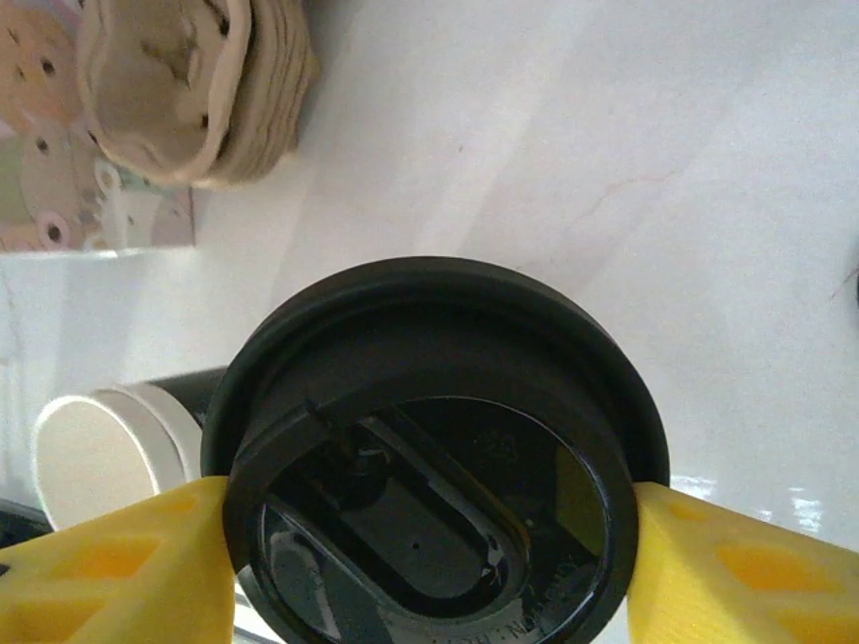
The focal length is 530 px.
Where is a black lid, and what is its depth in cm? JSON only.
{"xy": [431, 432], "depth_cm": 8.2}
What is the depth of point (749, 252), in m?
0.230
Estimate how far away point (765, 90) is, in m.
0.218
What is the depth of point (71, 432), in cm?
24.3
